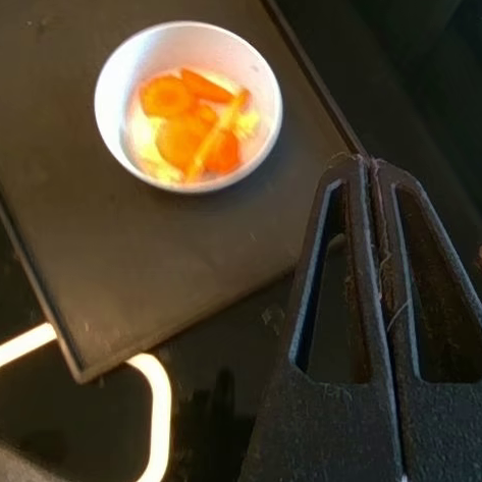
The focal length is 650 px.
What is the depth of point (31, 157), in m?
0.454
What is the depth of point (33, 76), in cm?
47.2
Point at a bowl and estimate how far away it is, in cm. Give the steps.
Pixel: (171, 46)
Edges: (94, 107), (282, 107)
Size in pixels = 282 - 94 = 188 px
Physical size ≈ 12.6 cm
Distance from the camera = focal length * physical size / size in pixels = 650 * 12.6 / 188 = 43.6 cm
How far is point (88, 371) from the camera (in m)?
0.417
